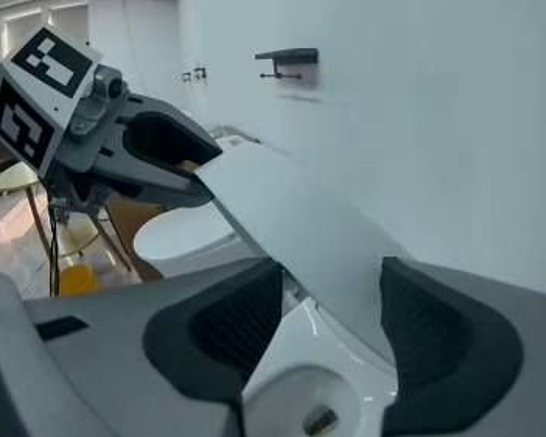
<question>Tell me by how much pixel (224,244) is farther from the camera than pixel (467,216). Tell me briefly.</question>
<answer>Estimated 0.620 metres.</answer>
<question>In this image, is pixel (476,210) over 0.2 metres away from the camera?</question>
<answer>yes</answer>
<question>Which one is deeper in the image, pixel (139,55) or pixel (489,33)? Tell me briefly.</question>
<answer>It's pixel (139,55).</answer>
<question>Does the camera see pixel (402,86) at a greater distance than pixel (420,223)?</question>
<answer>no</answer>
